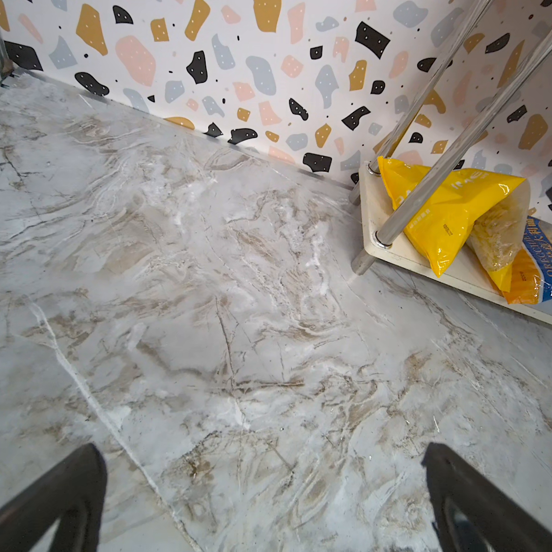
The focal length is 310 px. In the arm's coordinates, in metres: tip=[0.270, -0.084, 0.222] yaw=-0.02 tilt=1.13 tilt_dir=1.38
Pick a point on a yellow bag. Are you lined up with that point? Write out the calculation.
Yellow bag: at (473, 190)
Spot straight below the gripper: (182, 512)
Offset right in the picture ≈ 0.297 m
Offset up in the picture ≈ 0.321 m
Picture right, in the arm's axes = (cos(yaw), sin(yaw)) = (cos(-0.02), sin(-0.02)) = (1.000, -0.020)
Picture up, in the arm's axes = (-sin(yaw), cos(yaw)) = (0.020, 1.000)
Move = offset right * picture right + offset up * picture up = 0.297 * (1.000, -0.020) + 0.321 * (0.020, 1.000) = (0.303, 0.315) m
New position = tip + move = (0.270, -0.084) + (0.303, 0.315) = (0.573, 0.231) m
Distance to move = sqrt(0.303^2 + 0.315^2) = 0.437 m
Lined up (within 0.02 m)? 0.437 >= 0.02, so no
